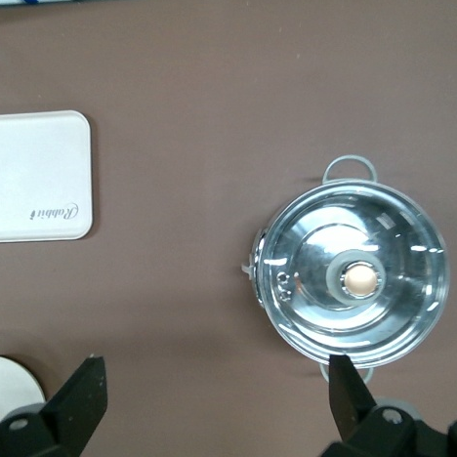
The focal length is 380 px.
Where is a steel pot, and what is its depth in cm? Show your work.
Location: (348, 270)
Opposite edges: (288, 205), (418, 344)
Size in the image = sqrt((418 - 288)^2 + (344 - 205)^2) = 190 px
Actual size: about 23.9 cm
Depth = focal length * actual size / size in the image = 380 * 23.9 / 190 = 47.8 cm
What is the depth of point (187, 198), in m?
0.633
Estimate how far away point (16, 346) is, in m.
0.650
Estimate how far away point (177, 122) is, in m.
0.637
